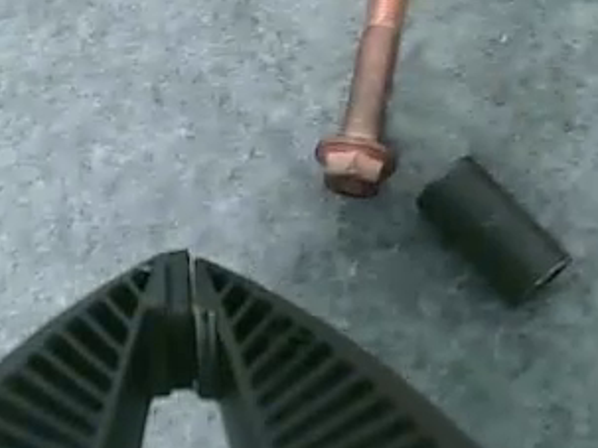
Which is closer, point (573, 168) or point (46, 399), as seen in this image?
point (46, 399)

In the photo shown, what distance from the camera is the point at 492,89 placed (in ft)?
0.66

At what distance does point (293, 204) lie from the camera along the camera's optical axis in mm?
196

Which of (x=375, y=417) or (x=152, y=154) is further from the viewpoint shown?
(x=152, y=154)

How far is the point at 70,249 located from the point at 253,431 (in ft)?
0.34

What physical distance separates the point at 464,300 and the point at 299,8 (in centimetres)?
7.4

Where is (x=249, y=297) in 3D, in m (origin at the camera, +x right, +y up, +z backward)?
(-0.007, -0.010, -0.119)

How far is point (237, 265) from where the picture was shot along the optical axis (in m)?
0.19

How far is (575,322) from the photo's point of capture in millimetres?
198

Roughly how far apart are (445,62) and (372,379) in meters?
0.12

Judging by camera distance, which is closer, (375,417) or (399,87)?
(375,417)

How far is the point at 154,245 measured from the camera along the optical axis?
193 millimetres

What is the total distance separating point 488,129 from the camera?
0.20 metres

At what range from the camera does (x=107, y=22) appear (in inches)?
7.77

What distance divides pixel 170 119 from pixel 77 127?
2.1 cm

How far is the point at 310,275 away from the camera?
0.639 ft

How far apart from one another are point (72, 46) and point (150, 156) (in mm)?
31

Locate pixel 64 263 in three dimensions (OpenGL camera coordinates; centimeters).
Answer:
(-5.0, -0.9, -19.1)

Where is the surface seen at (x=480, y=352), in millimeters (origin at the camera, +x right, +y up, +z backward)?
(38, -26, -196)

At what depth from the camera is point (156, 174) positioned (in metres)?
0.19
